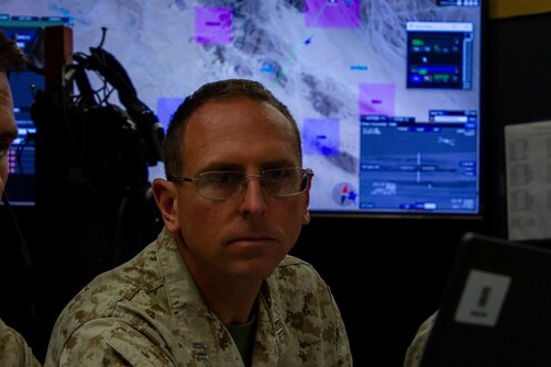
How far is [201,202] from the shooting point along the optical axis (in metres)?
2.01

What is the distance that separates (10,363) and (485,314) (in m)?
0.83

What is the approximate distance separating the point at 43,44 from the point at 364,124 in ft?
3.06

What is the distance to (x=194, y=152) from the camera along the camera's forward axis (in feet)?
6.72

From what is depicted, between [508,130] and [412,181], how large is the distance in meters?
0.35

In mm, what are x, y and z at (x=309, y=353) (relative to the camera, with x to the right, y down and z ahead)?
(55, 275, 2124)

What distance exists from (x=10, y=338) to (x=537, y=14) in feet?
7.76

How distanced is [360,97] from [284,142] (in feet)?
4.92

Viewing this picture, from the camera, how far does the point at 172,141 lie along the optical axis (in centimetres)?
214

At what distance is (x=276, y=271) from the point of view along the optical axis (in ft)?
7.23

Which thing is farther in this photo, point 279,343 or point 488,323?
point 279,343

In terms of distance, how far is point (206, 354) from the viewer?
194 centimetres

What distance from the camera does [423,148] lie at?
3.53m

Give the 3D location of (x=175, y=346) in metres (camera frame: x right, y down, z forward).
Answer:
(-0.14, 0.23, 1.87)

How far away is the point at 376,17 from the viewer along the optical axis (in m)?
3.56

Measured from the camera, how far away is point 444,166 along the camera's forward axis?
11.6 feet

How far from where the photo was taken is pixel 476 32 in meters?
3.58

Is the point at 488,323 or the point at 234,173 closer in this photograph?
the point at 488,323

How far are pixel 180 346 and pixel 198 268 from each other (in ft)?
0.55

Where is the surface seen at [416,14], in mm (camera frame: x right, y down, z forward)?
(373, -448, 3577)
